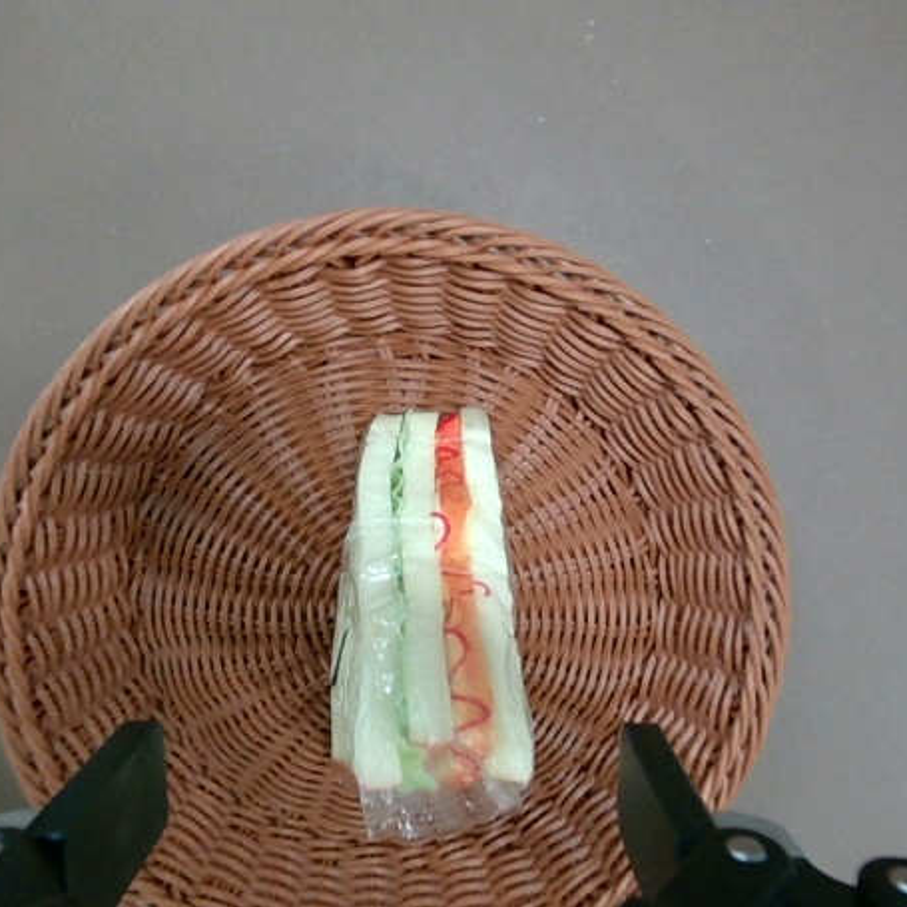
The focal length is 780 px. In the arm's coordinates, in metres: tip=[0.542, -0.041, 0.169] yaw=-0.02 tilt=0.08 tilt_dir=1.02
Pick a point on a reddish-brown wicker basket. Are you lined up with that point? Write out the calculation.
Reddish-brown wicker basket: pixel (172, 499)
Going straight down, the gripper lands at: (404, 641)
Offset right in the picture ≈ -0.096 m
Offset up in the picture ≈ 0.034 m
Picture right, in the arm's axes = (cos(yaw), sin(yaw)) = (cos(-0.02), sin(-0.02)) = (1.000, -0.020)
Picture up, in the arm's axes = (-sin(yaw), cos(yaw)) = (0.020, 1.000)
Move = offset right · picture right + offset up · picture up = -0.096 · (1.000, -0.020) + 0.034 · (0.020, 1.000) = (-0.095, 0.036) m
New position = tip + move = (0.542, -0.041) + (-0.095, 0.036) = (0.447, -0.005) m
Length of the move = √((-0.095)² + 0.036²) = 0.102 m
Lined up (within 0.02 m)? 0.102 ≥ 0.02, so no
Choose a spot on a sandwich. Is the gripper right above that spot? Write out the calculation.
Sandwich: pixel (427, 618)
Going straight down, the gripper lands at: (404, 641)
Offset right in the picture ≈ 0.007 m
Offset up in the picture ≈ 0.005 m
Picture right, in the arm's axes = (cos(yaw), sin(yaw)) = (cos(-0.02), sin(-0.02)) = (1.000, -0.020)
Picture up, in the arm's axes = (-sin(yaw), cos(yaw)) = (0.020, 1.000)
Move = offset right · picture right + offset up · picture up = 0.007 · (1.000, -0.020) + 0.005 · (0.020, 1.000) = (0.007, 0.005) m
New position = tip + move = (0.542, -0.041) + (0.007, 0.005) = (0.549, -0.036) m
Length of the move = √(0.007² + 0.005²) = 0.009 m
Lined up (within 0.02 m)? 0.009 < 0.02, so yes
